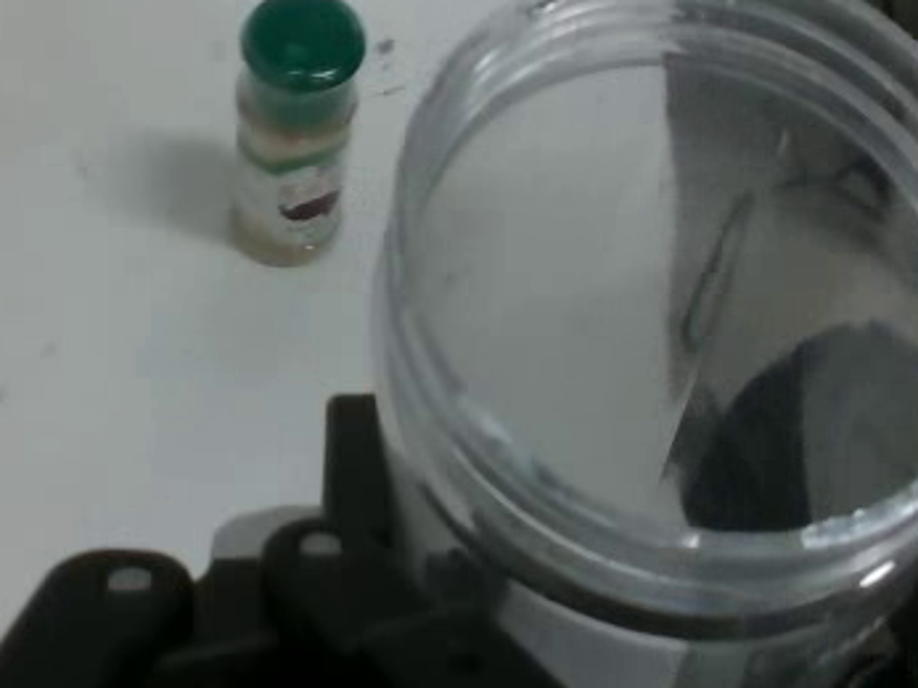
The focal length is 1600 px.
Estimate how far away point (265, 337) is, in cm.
53.2
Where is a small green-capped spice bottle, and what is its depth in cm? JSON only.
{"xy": [305, 43], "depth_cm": 46.4}
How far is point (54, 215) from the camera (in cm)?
54.6
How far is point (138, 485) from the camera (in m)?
0.505
